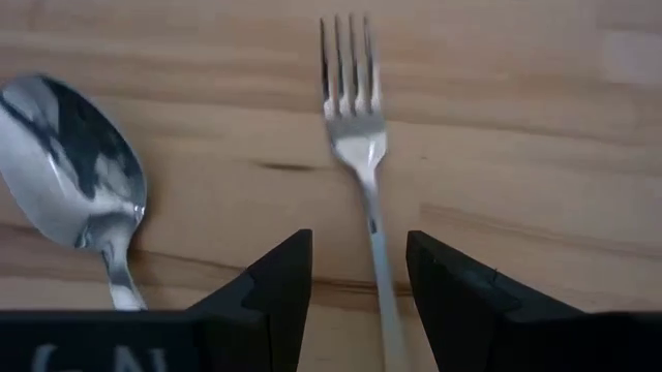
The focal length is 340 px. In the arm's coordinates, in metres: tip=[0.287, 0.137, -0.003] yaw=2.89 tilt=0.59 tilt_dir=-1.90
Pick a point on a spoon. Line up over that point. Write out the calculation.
Spoon: pixel (77, 164)
Where the gripper would land: (360, 249)
Gap right in the picture ≈ -0.096 m
Gap up in the picture ≈ 0.027 m
Picture right, in the arm's axes = (cos(yaw), sin(yaw)) = (cos(2.89), sin(2.89)) = (-0.969, 0.249)
Picture up, in the arm's axes = (-sin(yaw), cos(yaw)) = (-0.249, -0.969)
Move = gap right * picture right + gap up * picture up = -0.096 * (-0.969, 0.249) + 0.027 * (-0.249, -0.969) = (0.086, -0.050) m
New position = tip + move = (0.287, 0.137) + (0.086, -0.050) = (0.373, 0.087) m
Distance to move = sqrt(0.086^2 + (-0.050)^2) = 0.099 m
Already lined up (within 0.02 m)? 0.099 >= 0.02, so no
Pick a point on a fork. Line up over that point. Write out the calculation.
Fork: pixel (356, 123)
Where the gripper would land: (360, 249)
Gap right in the picture ≈ -0.001 m
Gap up in the picture ≈ 0.047 m
Picture right, in the arm's axes = (cos(yaw), sin(yaw)) = (cos(2.89), sin(2.89)) = (-0.969, 0.249)
Picture up, in the arm's axes = (-sin(yaw), cos(yaw)) = (-0.249, -0.969)
Move = gap right * picture right + gap up * picture up = -0.001 * (-0.969, 0.249) + 0.047 * (-0.249, -0.969) = (-0.011, -0.046) m
New position = tip + move = (0.287, 0.137) + (-0.011, -0.046) = (0.276, 0.091) m
Distance to move = sqrt((-0.011)^2 + (-0.046)^2) = 0.047 m
Already lined up (within 0.02 m)? 0.047 >= 0.02, so no
